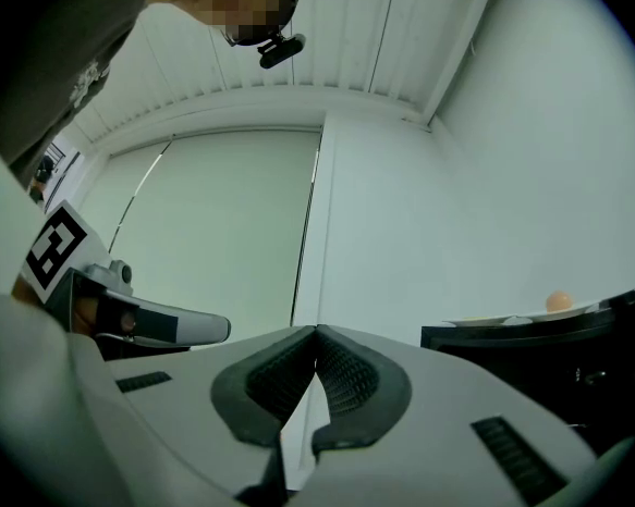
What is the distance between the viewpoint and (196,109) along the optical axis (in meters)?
1.18

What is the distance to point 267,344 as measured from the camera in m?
0.08

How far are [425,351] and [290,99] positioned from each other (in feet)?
6.11

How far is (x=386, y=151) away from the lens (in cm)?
100.8

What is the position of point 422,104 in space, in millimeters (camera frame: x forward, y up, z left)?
(1069, 1396, -995)

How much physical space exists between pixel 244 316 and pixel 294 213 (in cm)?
66.5

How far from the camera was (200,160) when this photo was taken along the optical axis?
3.955 ft

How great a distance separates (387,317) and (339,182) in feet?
2.43

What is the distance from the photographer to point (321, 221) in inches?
31.18

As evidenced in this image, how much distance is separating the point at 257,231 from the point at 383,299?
0.79 m

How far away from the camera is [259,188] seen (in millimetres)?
1086

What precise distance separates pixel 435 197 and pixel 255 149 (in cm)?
143.8

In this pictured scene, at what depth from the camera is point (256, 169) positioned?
115.2cm

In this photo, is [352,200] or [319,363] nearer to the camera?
[319,363]

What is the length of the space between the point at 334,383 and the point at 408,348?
1.88 inches

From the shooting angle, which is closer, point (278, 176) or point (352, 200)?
point (352, 200)

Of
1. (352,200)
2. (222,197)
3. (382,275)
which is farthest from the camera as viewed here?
(222,197)

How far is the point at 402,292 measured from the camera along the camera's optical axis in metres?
0.70

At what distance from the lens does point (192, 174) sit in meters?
1.15

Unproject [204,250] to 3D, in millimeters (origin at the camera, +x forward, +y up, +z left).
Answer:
(928, 11, 710)

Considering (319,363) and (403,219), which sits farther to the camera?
(403,219)

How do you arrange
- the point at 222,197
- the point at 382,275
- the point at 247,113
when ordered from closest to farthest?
the point at 382,275 < the point at 222,197 < the point at 247,113

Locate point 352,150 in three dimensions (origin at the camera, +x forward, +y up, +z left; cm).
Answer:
(99.3, 69.5, -23.6)
